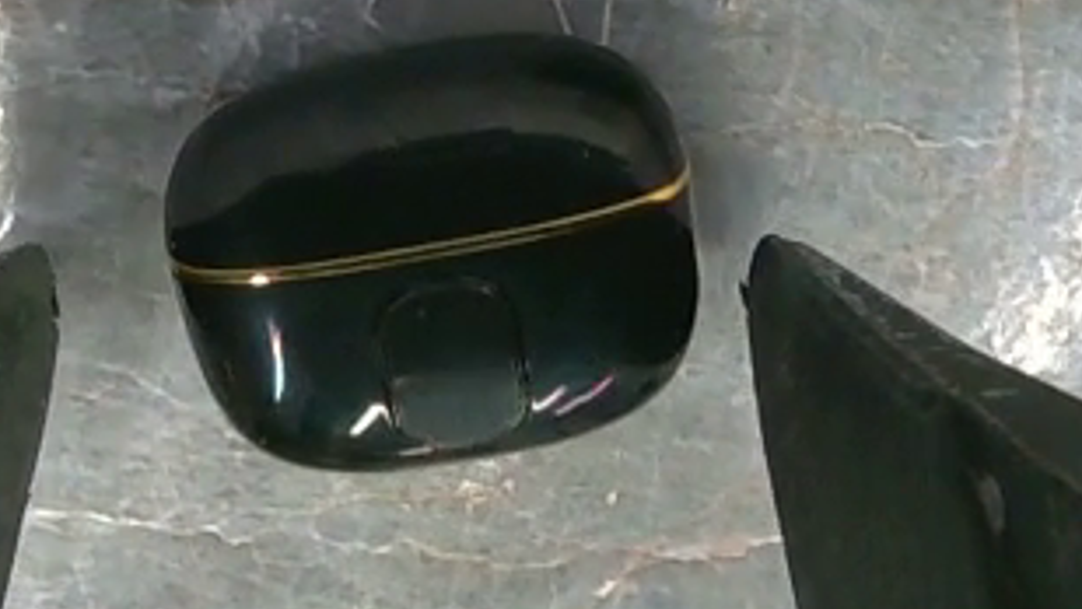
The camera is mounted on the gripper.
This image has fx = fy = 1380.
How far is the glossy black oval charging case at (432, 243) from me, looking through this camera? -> About 13.1 centimeters
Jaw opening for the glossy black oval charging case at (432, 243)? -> About 5.0 centimeters
